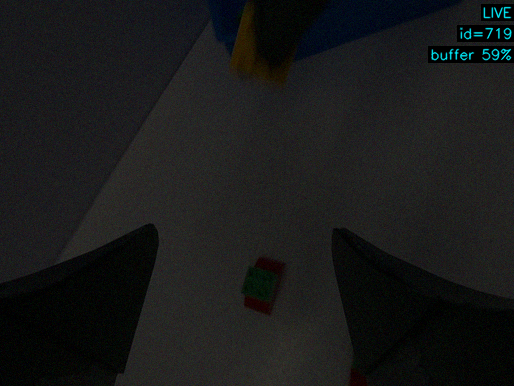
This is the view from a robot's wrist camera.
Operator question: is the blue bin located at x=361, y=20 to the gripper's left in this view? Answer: no
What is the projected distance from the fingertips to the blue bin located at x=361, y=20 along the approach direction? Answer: That'd be 38.1 centimeters.
